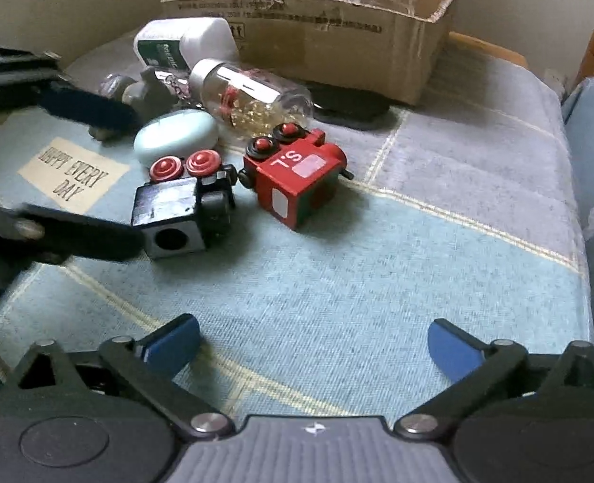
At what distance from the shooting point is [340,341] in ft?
0.485

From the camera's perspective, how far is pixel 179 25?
0.787 feet

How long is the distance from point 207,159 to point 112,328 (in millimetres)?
96

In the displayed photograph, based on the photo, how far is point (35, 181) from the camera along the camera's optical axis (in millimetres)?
225

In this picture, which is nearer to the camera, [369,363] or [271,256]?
[369,363]

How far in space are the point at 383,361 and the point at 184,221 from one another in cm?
10.4

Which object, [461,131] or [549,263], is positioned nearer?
[549,263]

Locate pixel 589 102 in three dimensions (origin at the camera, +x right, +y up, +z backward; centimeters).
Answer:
(78.0, 37.3, -65.9)

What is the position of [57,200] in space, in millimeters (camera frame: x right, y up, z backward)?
(-170, 28, -210)

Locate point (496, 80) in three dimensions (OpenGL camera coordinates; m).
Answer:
(0.216, 0.176, -0.316)

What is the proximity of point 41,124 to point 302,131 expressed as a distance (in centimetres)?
28.5

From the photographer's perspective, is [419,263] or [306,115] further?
[306,115]

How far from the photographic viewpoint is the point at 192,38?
0.231 m

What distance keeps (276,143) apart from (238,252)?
60 millimetres

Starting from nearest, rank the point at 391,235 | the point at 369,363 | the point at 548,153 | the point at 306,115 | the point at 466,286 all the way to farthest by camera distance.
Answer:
the point at 369,363 < the point at 466,286 < the point at 391,235 < the point at 306,115 < the point at 548,153

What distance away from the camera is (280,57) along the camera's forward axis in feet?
0.888

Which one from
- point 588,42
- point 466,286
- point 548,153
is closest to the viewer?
point 466,286

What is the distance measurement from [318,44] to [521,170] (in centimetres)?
18.3

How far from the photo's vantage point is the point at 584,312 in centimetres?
14.8

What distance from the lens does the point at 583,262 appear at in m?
0.171

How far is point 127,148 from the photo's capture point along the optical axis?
0.240 metres

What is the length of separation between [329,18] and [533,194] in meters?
0.195

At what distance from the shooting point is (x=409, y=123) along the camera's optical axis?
0.251 metres
